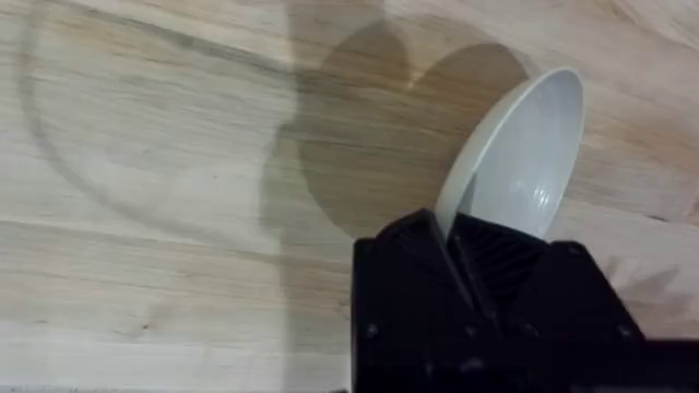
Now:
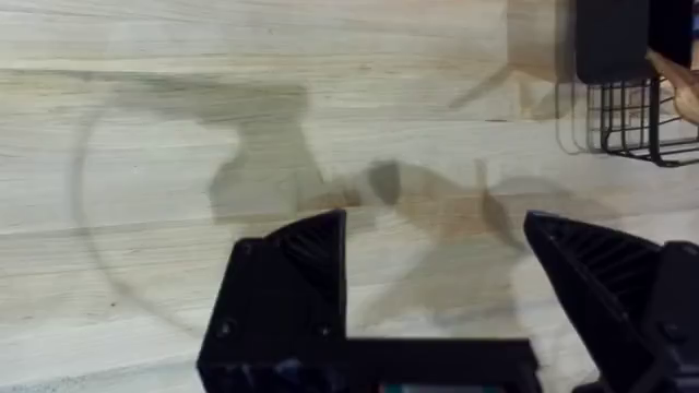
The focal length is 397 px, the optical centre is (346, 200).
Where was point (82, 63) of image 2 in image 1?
[181, 20]
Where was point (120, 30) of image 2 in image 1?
out of view
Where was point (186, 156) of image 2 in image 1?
[282, 179]
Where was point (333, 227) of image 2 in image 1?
on the gripper
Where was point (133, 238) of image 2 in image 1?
[189, 260]
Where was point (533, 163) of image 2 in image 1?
[668, 275]
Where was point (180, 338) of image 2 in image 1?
[212, 375]
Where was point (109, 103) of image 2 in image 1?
[204, 86]
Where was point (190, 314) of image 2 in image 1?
[231, 353]
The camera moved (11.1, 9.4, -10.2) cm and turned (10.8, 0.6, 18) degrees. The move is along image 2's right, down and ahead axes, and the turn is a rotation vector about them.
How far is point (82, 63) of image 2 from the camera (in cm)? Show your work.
Same point in image 1: (181, 20)
Lens distortion: small
Without the rotation = (181, 20) rotated by (-10.8, -0.6, -18) degrees = (151, 158)
Shift in y = 158 - 63 = 95 px
Pixels from centre = 158 - 200 = -42 px
Depth = (focal length * move down - pixels from centre * move ahead) / shift = (397 * 9.4 - (-42) * (-10.2)) / 95 = (3731.8 - 428.4) / 95 = 3303.4 / 95 = 34.8 cm
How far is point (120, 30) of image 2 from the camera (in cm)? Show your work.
Same point in image 1: out of view, so can't triangulate
Estimated depth ≈ 35.4 cm
